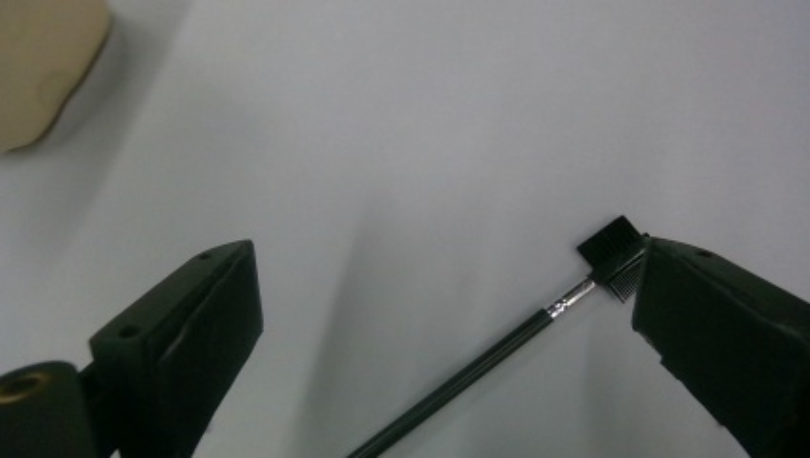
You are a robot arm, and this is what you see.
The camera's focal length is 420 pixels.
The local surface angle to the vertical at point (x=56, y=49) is 4 degrees.
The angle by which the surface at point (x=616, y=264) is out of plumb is 85 degrees.
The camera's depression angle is 77 degrees.
